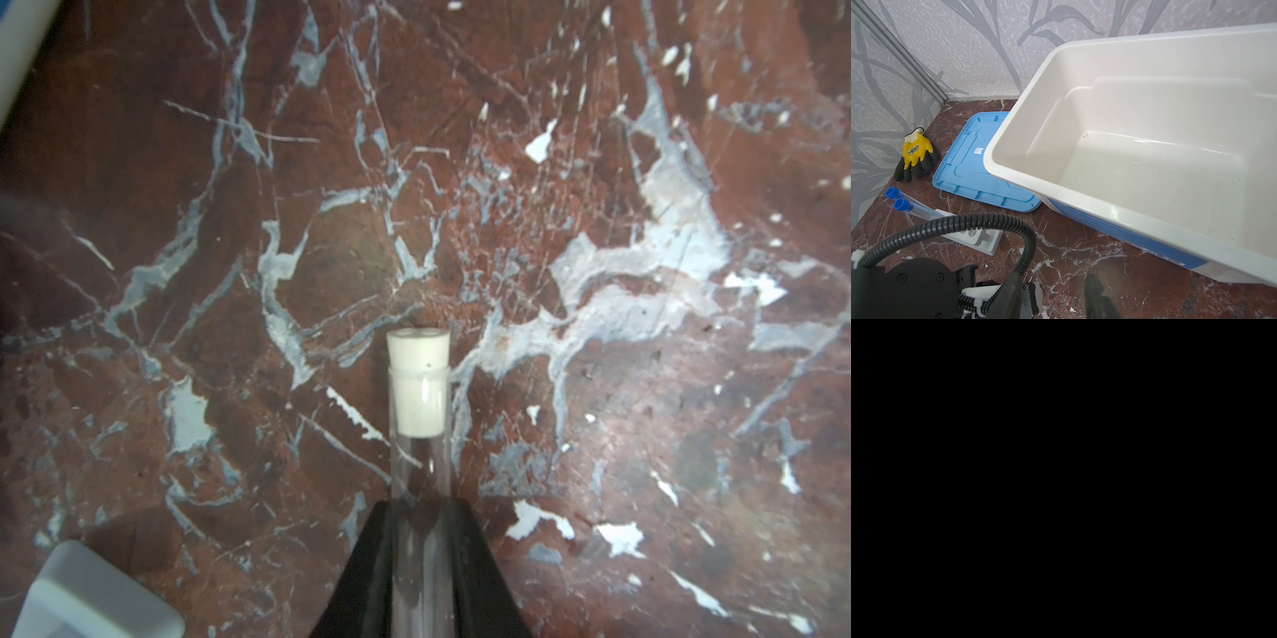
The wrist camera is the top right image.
TCP lateral offset to the tub seen at (1199,53): 18.3 centimetres right
end effector to the tub seen at (1199,53) axial: 20.4 centimetres
tool-frame up/down offset to the tub seen at (1199,53): 10.3 centimetres up
